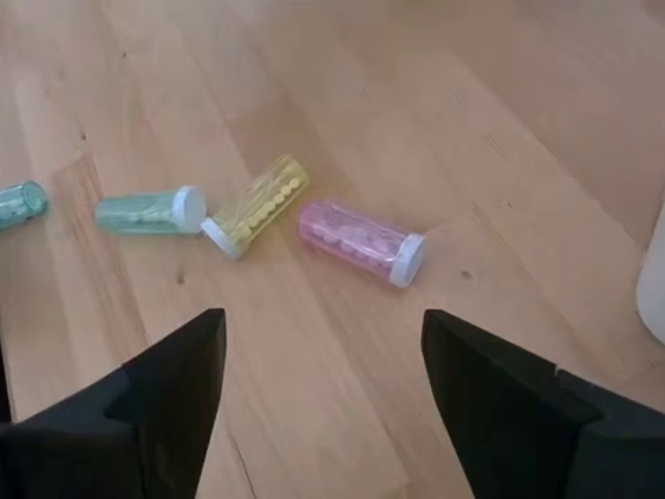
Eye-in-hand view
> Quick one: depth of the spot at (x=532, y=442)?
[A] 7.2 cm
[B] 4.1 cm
A
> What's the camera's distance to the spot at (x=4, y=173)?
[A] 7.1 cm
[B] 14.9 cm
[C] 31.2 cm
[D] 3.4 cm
C
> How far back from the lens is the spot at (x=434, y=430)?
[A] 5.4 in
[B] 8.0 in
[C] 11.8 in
B
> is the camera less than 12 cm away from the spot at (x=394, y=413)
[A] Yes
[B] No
B
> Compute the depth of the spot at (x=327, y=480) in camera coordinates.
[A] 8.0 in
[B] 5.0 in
A
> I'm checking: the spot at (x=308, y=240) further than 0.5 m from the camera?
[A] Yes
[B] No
B
